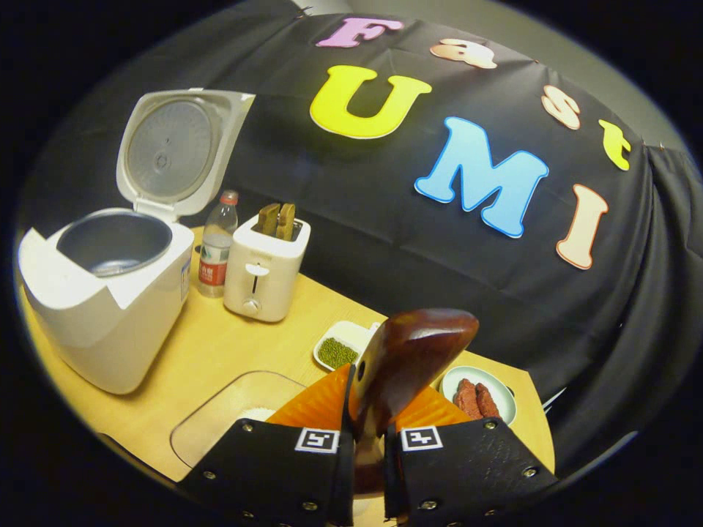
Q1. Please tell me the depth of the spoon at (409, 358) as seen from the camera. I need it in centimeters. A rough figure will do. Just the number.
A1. 6

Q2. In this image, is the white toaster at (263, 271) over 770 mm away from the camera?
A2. no

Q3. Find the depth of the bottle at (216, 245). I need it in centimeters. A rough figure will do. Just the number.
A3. 35

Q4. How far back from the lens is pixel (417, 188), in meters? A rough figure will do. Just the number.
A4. 0.57

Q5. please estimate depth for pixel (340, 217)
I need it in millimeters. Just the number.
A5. 630

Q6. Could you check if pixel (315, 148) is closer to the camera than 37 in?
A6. yes

